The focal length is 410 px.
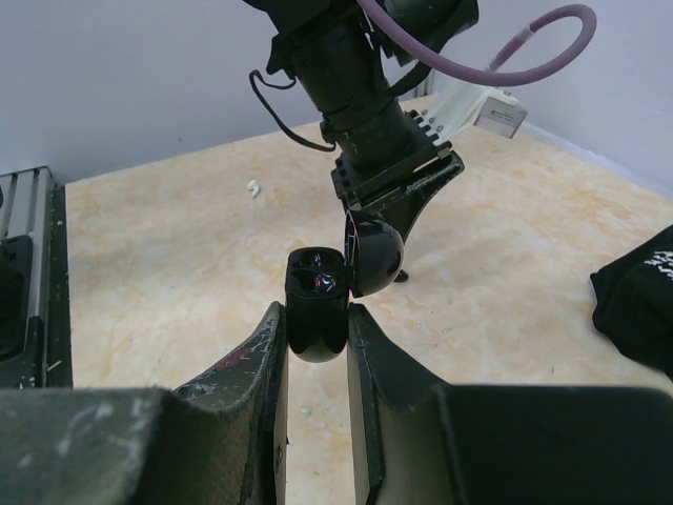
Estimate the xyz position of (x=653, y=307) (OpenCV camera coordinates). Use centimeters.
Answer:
(24.6, 4.0, 31.6)

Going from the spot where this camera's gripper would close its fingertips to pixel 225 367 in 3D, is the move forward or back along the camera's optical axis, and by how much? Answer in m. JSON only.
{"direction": "back", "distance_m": 0.061}

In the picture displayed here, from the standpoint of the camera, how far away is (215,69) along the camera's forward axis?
2.254 feet

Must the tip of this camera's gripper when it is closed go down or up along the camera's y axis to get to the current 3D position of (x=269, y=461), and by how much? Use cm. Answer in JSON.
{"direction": "down", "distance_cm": 2.3}

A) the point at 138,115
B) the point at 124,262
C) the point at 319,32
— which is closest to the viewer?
the point at 319,32

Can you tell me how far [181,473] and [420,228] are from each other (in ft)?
1.542

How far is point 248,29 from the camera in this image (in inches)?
26.62

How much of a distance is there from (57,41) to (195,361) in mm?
525

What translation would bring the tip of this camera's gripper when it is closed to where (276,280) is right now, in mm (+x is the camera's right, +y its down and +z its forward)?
(-60, 6, 285)

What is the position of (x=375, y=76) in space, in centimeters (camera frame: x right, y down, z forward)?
(2.8, -12.5, 28.7)

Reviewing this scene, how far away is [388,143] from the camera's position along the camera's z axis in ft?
1.014

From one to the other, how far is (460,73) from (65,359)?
400mm

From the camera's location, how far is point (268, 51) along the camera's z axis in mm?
709

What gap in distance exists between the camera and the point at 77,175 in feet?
2.238

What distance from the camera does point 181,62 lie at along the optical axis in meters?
0.659

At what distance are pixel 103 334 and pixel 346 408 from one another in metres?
0.242

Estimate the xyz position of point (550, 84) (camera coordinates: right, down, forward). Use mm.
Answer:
(341, -272, 649)

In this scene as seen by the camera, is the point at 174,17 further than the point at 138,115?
No

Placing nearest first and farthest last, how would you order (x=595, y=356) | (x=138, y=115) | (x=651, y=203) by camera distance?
(x=595, y=356), (x=651, y=203), (x=138, y=115)

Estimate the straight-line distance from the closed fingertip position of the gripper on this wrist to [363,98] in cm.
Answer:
19.2

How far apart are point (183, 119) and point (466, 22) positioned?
571 millimetres

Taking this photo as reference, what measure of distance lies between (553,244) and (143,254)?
471 mm

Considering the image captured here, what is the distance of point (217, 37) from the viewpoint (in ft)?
2.172

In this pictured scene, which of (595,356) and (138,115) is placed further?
(138,115)

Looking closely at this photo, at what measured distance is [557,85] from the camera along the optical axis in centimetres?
63.8

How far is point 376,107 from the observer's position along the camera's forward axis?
29.3cm
